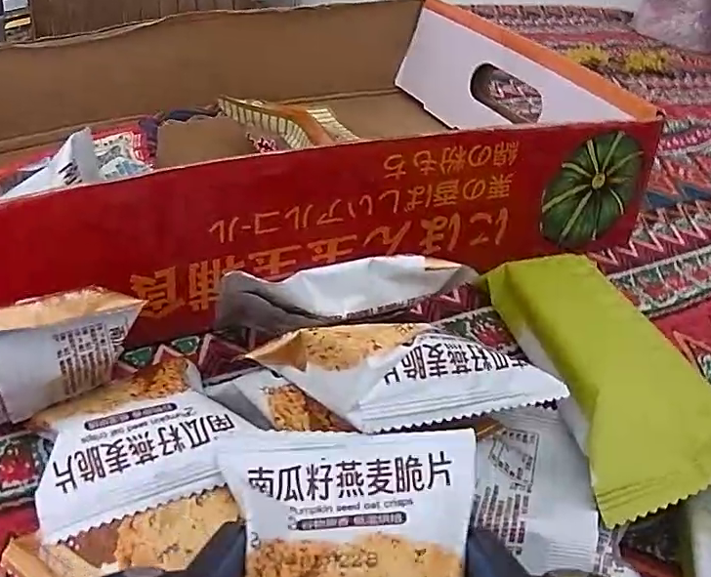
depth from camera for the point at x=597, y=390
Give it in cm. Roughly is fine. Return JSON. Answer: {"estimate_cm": 20}
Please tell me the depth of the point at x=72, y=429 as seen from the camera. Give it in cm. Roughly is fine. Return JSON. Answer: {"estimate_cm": 17}
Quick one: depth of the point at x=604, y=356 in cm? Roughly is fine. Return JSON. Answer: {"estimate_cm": 21}
